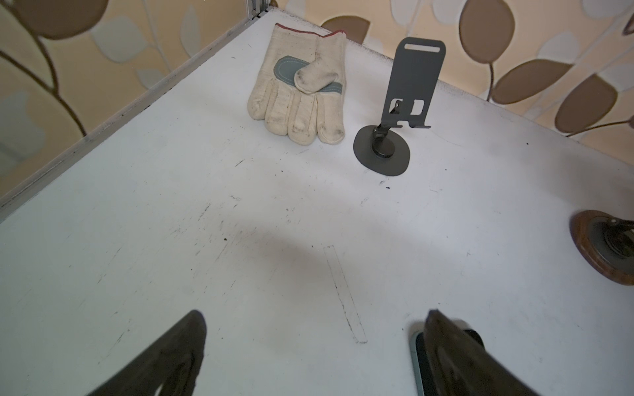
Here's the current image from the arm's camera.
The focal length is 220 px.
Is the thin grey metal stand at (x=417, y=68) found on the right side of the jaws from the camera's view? yes
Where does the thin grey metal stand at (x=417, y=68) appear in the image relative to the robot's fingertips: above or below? In the image, the thin grey metal stand at (x=417, y=68) is above the robot's fingertips.
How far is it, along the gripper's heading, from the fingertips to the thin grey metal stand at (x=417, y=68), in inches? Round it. Close to 8 in.
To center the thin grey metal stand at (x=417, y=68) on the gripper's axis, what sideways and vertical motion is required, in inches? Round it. You'd move 4 in right and 4 in up.
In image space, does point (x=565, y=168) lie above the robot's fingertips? Yes.
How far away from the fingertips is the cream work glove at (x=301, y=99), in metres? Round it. The gap is 0.28 m.
